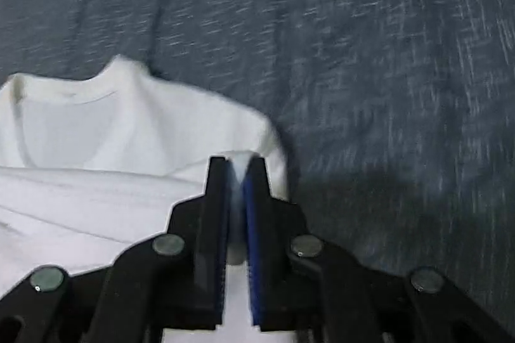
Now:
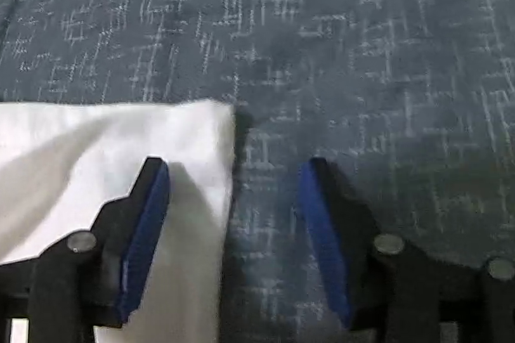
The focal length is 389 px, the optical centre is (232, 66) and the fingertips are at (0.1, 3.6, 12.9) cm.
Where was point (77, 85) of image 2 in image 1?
[223, 60]
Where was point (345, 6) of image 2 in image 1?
out of view
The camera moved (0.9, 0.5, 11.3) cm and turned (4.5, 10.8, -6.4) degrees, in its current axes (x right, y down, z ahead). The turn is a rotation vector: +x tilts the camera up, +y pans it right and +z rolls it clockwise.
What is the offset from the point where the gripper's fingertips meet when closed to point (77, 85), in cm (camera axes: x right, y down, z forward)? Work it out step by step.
Match in image 1: (223, 60)
Lens distortion: too large to triangulate
Estimated depth ≈ 16.0 cm
Right of the camera ≈ -6.8 cm
Down from the camera ≈ 0.8 cm
From the fingertips = (right, down, depth) - fingertips = (-6.8, 0.8, 16.0) - (0.1, 3.6, 12.9) = (-6.9, -2.8, 3.1) cm
Would closing now pinch that exact spot? no
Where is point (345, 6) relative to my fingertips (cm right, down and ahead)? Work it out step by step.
Match in image 1: out of view, so can't triangulate
Estimated depth ≈ 14.3 cm
Right of the camera ≈ 4.3 cm
Down from the camera ≈ -2.3 cm
From the fingertips = (right, down, depth) - fingertips = (4.3, -2.3, 14.3) - (0.1, 3.6, 12.9) = (4.2, -5.9, 1.4) cm
Would closing now pinch that exact spot? no
